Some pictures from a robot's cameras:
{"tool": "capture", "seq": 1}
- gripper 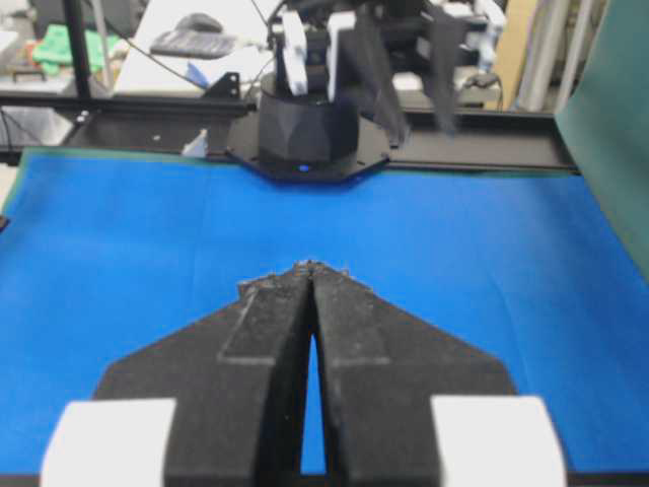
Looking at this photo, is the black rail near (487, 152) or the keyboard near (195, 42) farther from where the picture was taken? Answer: keyboard
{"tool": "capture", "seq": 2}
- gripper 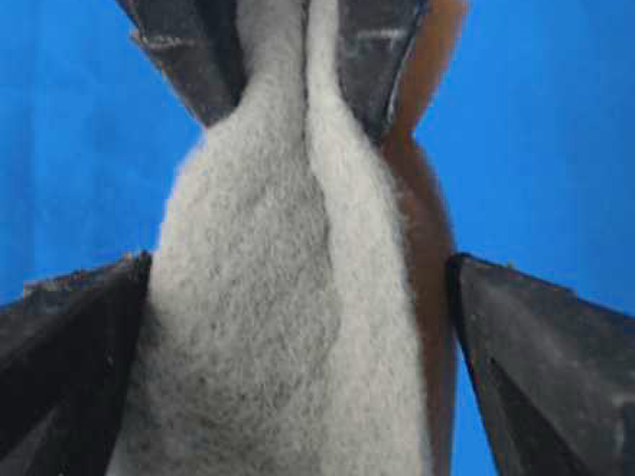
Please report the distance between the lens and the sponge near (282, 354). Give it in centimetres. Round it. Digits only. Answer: 16
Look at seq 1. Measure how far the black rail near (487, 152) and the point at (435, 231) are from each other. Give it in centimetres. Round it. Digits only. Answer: 24
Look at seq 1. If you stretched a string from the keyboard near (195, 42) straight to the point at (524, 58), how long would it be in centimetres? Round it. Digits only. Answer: 180
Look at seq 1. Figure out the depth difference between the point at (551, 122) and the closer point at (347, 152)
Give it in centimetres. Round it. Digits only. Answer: 16
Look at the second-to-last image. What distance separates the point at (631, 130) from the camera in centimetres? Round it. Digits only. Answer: 77
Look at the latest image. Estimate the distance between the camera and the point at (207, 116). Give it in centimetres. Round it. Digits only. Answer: 16
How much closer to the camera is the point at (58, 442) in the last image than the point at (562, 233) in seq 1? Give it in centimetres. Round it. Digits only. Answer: 61
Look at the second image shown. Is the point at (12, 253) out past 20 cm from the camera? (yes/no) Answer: Yes
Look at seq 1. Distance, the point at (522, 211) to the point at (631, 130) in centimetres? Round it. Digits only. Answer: 16
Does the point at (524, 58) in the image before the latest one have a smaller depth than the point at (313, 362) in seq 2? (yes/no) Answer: No
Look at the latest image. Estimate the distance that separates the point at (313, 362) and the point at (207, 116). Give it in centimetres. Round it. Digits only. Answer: 5
